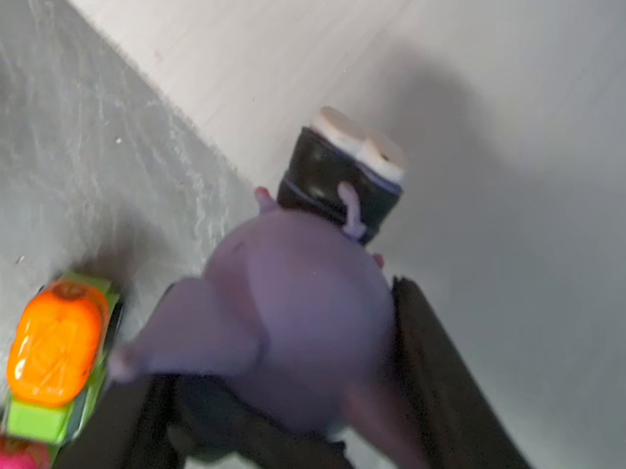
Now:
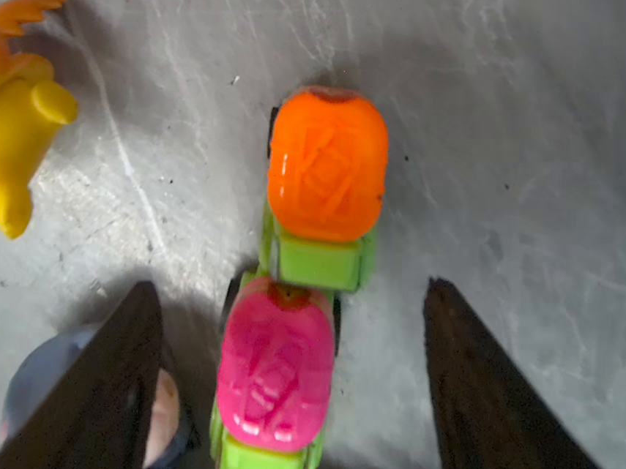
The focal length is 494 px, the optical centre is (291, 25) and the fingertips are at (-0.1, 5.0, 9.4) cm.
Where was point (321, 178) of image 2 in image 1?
[43, 358]
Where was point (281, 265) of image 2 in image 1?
[8, 421]
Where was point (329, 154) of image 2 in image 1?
[52, 340]
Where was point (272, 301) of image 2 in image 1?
out of view
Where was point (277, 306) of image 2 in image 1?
out of view
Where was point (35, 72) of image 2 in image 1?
out of view
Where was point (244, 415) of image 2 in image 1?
out of view
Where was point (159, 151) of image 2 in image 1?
out of view
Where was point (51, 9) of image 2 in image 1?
out of view
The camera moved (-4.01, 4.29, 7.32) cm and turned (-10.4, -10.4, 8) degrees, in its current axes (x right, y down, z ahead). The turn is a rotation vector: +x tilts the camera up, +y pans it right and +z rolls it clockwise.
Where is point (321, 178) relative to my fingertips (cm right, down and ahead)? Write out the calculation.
In image 1: (43, 358)
Lens distortion: small
With the camera's turn undone = (43, 358) rotated by (10.4, 10.4, -8) degrees = (199, 246)
Shift in x = 199 − 321 = -122 px
Pixels from centre = 199 − 291 = -92 px
Depth = (focal length × move right − pixels from centre × move ahead) ÷ shift = (494 × (-4.01) − (-92) × 7.32) ÷ (-122) = (-1980.94 − (-673.44)) ÷ (-122) = -1307.5 ÷ (-122) = 10.7 cm
Right of the camera ≈ 0.7 cm
Down from the camera ≈ 3.1 cm
From the fingertips = (right, down, depth) − fingertips = (0.7, 3.1, 10.7) − (-0.1, 5.0, 9.4) = (0.8, -1.9, 1.3) cm
Between the fingers? no
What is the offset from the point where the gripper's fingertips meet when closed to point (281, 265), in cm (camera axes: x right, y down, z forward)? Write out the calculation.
In image 1: (8, 421)
Lens distortion: small, but non-square pixels can throw off triangulation
Depth by eye ≈ 10.9 cm
Right of the camera ≈ -0.2 cm
Down from the camera ≈ 5.0 cm
From the fingertips = (right, down, depth) − fingertips = (-0.2, 5.0, 10.9) − (-0.1, 5.0, 9.4) = (-0.1, 0.0, 1.5) cm
Between the fingers? maybe
